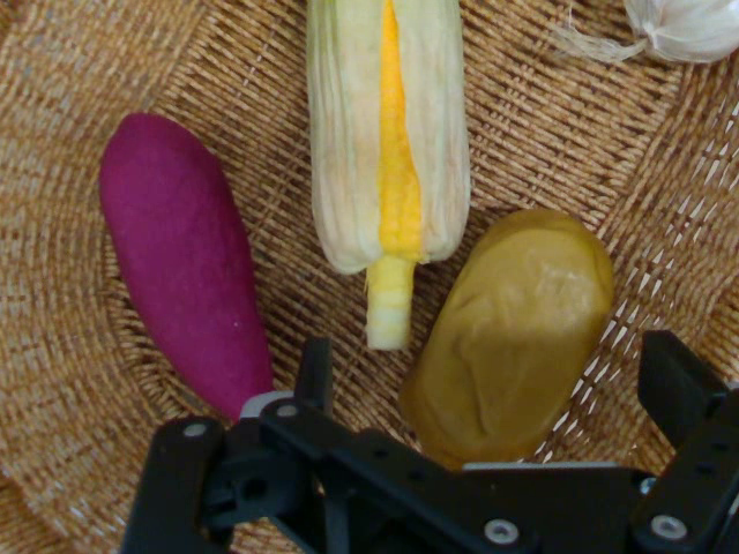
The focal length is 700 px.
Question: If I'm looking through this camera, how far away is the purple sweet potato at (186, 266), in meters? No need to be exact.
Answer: I'd say 0.24 meters.

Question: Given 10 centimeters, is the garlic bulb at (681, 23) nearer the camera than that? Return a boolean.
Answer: false

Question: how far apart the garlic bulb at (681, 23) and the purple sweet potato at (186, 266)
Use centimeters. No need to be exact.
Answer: Around 18 centimeters, point to point.

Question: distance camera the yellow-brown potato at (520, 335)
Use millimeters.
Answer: It's 210 millimeters away.

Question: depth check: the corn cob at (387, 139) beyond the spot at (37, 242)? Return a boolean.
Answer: false

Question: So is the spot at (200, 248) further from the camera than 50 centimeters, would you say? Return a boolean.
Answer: false

